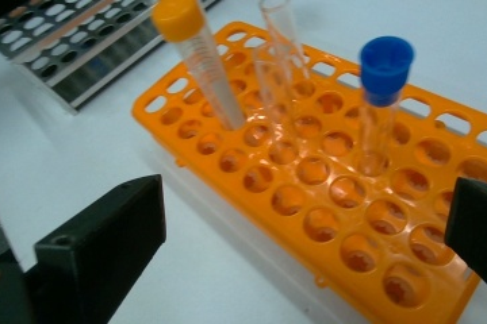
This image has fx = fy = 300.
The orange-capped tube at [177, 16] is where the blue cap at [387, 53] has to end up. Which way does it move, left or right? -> left
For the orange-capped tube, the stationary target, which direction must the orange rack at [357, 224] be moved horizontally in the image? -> left
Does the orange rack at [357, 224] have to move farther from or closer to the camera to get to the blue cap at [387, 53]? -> closer
